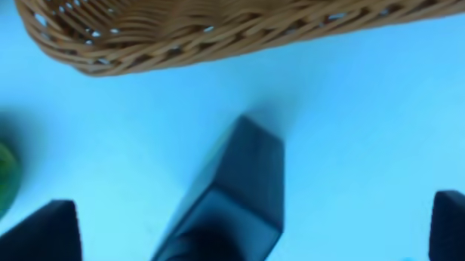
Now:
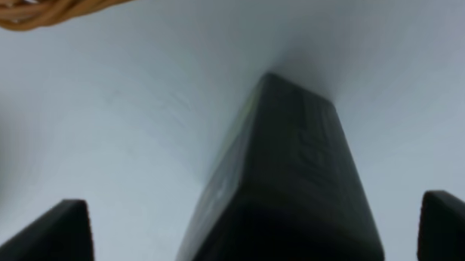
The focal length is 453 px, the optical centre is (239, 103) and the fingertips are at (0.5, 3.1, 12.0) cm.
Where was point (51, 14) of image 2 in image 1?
[115, 71]
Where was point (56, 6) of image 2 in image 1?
[118, 67]
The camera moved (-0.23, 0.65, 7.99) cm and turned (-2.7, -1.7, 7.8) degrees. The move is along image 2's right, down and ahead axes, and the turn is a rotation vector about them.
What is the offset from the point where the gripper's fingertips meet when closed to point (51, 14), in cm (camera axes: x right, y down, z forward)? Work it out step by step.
Match in image 1: (115, 71)
Lens distortion: small
With the camera's turn undone = (115, 71) rotated by (2.7, 1.7, -7.8) degrees = (124, 66)
Shift in x = 124 - 51 = 73 px
Pixels from centre = 124 - 239 = -115 px
Depth = (focal length * move right - pixels from centre * move ahead) / shift = (453 * (-0.23) - (-115) * 7.99) / 73 = (-104.19 - (-918.85)) / 73 = 814.66 / 73 = 11.2 cm
Right of the camera = (x - centre x) * depth / focal length = (51 - 239) * 11.2 / 453 = -4.6 cm
Down from the camera = (y - centre y) * depth / focal length = (14 - 103) * 11.2 / 453 = -2.2 cm
From the fingertips = (right, down, depth) - fingertips = (-4.6, -2.2, 11.2) - (0.5, 3.1, 12.0) = (-5.1, -5.3, -0.8) cm
If I closed now, would that point be between the fingertips? no
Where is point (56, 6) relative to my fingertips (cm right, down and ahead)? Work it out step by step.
Match in image 1: (118, 67)
Lens distortion: small
With the camera's turn undone = (118, 67) rotated by (2.7, 1.7, -7.8) degrees = (127, 62)
Shift in x = 127 - 56 = 71 px
Pixels from centre = 127 - 239 = -112 px
Depth = (focal length * move right - pixels from centre * move ahead) / shift = (453 * (-0.23) - (-112) * 7.99) / 71 = (-104.19 - (-894.88)) / 71 = 790.69 / 71 = 11.1 cm
Right of the camera = (x - centre x) * depth / focal length = (56 - 239) * 11.1 / 453 = -4.5 cm
Down from the camera = (y - centre y) * depth / focal length = (6 - 103) * 11.1 / 453 = -2.4 cm
From the fingertips = (right, down, depth) - fingertips = (-4.5, -2.4, 11.1) - (0.5, 3.1, 12.0) = (-5.0, -5.5, -0.9) cm
If I closed now, would that point be between the fingertips? no
